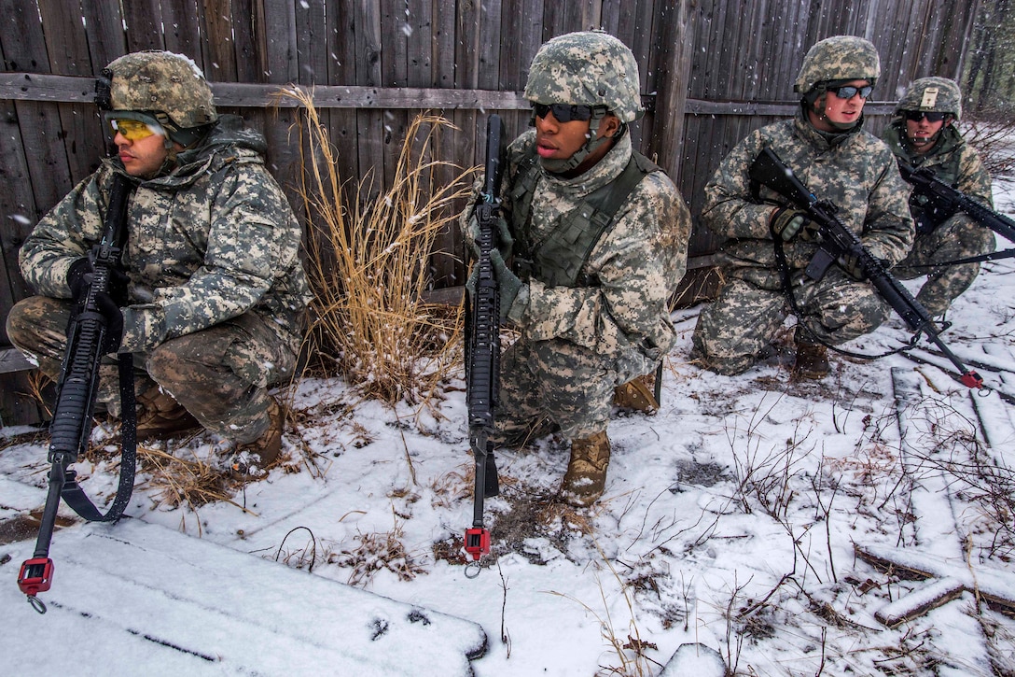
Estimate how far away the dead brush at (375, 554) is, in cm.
207.0
